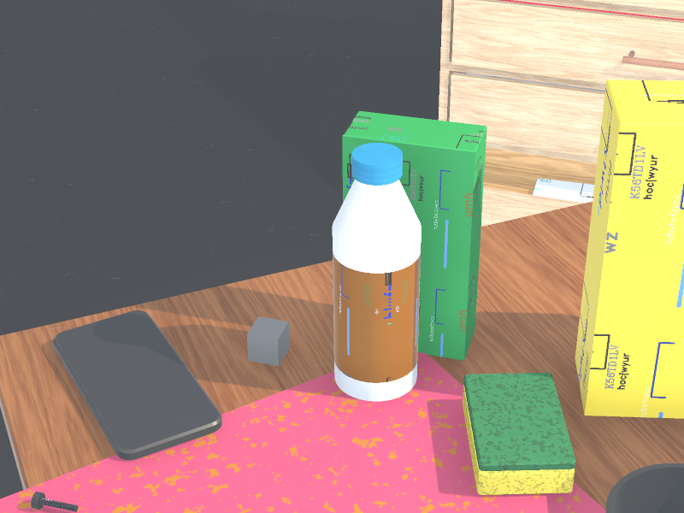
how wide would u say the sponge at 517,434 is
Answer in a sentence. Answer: My estimate is 5.8 centimetres.
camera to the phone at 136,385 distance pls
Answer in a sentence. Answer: It's about 79.1 centimetres away.
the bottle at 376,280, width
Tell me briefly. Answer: Around 5.3 centimetres across.
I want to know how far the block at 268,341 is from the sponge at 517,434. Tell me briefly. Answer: Estimated: 18.6 centimetres.
